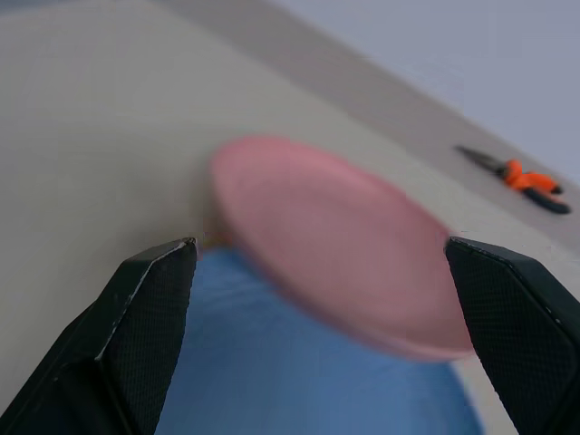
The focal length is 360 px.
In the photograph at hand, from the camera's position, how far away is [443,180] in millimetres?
395

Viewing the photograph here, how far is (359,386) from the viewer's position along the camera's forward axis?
0.180 metres

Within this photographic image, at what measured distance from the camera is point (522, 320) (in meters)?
0.068

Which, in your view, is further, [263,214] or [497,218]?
[497,218]

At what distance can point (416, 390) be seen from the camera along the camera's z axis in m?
0.188

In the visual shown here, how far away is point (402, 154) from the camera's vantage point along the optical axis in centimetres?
39.3

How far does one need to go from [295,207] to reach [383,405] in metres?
0.131

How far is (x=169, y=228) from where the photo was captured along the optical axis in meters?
0.198

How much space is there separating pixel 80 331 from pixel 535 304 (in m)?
0.081

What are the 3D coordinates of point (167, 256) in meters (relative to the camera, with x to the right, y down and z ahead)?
(-0.028, 0.008, 0.080)

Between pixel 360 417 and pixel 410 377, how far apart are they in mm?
38

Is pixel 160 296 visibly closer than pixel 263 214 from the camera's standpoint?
Yes

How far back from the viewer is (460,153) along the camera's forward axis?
1.573 ft

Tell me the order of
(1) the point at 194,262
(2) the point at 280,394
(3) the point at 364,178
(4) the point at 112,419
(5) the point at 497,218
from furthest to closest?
(5) the point at 497,218, (3) the point at 364,178, (2) the point at 280,394, (1) the point at 194,262, (4) the point at 112,419

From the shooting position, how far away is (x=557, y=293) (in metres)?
0.066

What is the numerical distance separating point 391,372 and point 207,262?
114 mm

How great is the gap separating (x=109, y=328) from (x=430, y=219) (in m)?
0.273

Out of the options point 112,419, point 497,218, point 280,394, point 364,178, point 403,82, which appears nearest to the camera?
point 112,419

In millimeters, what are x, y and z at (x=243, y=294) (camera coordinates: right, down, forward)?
(-23, 37, 181)

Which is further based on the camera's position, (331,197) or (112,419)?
(331,197)

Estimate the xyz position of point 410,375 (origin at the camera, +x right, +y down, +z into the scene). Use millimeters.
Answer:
(65, 83, 191)

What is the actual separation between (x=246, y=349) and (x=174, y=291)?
9.4 cm

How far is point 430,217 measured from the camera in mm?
292
